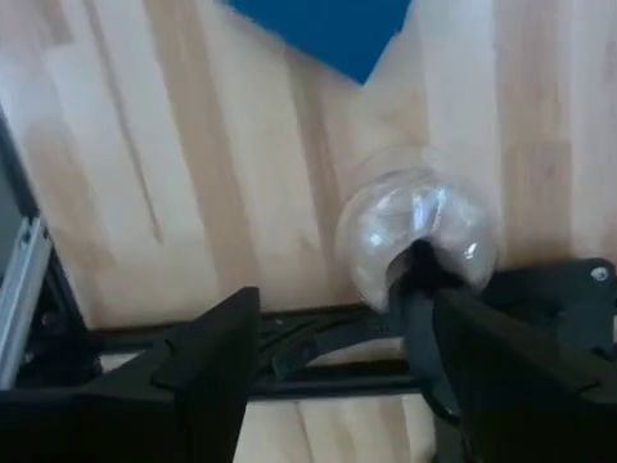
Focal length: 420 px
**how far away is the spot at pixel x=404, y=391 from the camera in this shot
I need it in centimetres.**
33.7 centimetres

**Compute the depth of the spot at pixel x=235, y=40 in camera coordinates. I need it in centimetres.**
28.9 centimetres

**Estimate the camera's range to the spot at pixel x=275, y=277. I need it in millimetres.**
344 millimetres

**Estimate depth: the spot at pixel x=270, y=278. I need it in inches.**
13.6 inches

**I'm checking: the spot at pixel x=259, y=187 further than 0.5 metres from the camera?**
No

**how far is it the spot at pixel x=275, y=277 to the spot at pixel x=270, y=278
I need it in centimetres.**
0.5 centimetres

